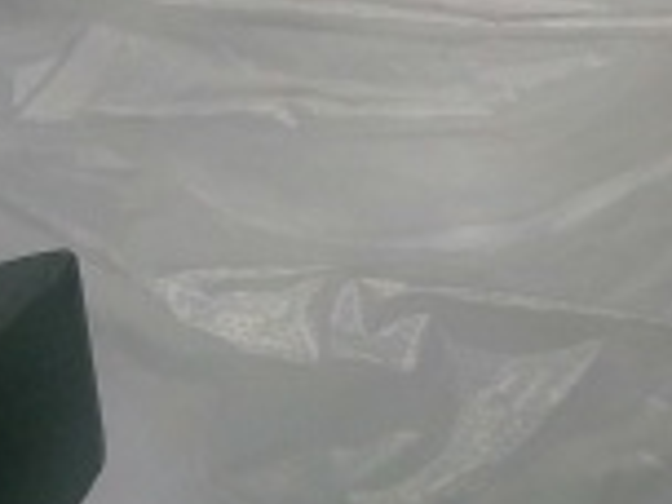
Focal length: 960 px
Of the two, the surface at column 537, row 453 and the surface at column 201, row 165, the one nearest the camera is the surface at column 537, row 453.
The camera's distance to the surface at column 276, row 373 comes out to thirteen centimetres.
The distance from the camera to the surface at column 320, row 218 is seventeen centimetres.
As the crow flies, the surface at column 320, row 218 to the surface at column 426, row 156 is two centimetres.
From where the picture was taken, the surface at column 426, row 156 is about fifteen centimetres away.
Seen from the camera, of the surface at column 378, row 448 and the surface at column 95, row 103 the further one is the surface at column 95, row 103.
